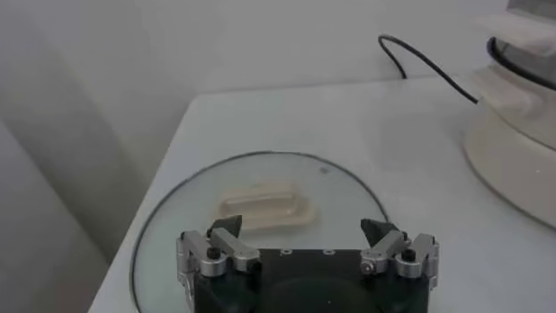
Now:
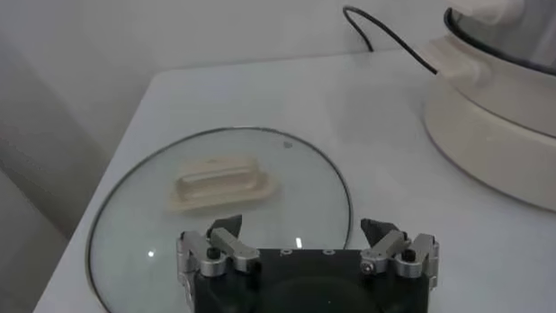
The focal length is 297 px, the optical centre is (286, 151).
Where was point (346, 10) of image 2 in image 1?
[382, 38]
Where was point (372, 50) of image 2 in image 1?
[405, 77]
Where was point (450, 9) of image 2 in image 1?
[493, 39]
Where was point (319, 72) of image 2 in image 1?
[354, 99]
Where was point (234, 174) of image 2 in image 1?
[276, 199]
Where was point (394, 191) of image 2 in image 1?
[437, 222]
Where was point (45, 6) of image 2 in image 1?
[103, 37]
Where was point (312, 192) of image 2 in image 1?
[352, 220]
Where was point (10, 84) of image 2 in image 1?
[66, 107]
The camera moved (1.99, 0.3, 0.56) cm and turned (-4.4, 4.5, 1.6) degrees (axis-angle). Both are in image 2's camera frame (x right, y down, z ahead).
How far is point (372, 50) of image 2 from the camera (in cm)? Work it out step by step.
Same point in image 1: (405, 77)
Lens distortion: small
With the camera's turn undone = (405, 77) rotated by (4.4, -4.5, -1.6) degrees = (379, 52)
Disparity in x = 379 - 372 = 7 px, too small to triangulate
Depth by eye: about 63.7 cm
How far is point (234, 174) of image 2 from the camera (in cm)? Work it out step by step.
Same point in image 1: (276, 199)
Lens distortion: small
With the camera's turn undone = (276, 199) rotated by (4.4, -4.5, -1.6) degrees = (254, 177)
Disparity in x = 254 - 234 = 20 px
Pixels from centre = 254 - 286 = -32 px
Depth = (focal length * move right - pixels from centre * move ahead) / disparity = (297 * 1.99 - (-32) * 0.56) / 20 = (591.03 - (-17.92)) / 20 = 608.95 / 20 = 30.4 cm
